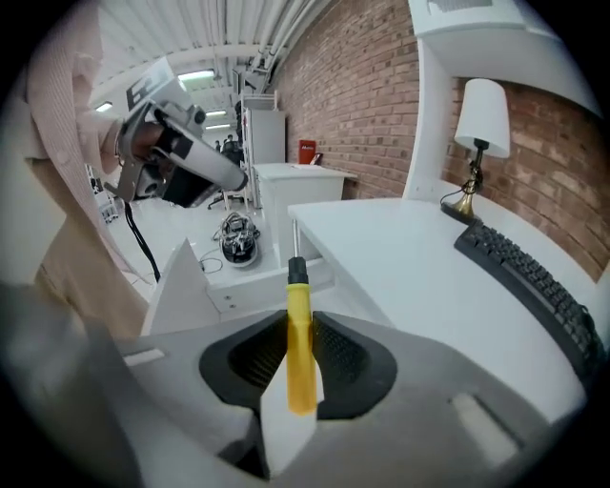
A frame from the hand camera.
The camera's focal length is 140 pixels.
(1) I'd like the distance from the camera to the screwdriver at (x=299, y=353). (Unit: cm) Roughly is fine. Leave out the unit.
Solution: 10
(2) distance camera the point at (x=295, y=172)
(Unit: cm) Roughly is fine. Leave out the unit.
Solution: 86
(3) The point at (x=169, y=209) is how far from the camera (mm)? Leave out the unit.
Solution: 2384
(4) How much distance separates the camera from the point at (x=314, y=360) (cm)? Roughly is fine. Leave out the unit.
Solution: 10
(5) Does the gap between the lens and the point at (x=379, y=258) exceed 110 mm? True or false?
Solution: True
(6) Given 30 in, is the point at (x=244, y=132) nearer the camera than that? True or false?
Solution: False
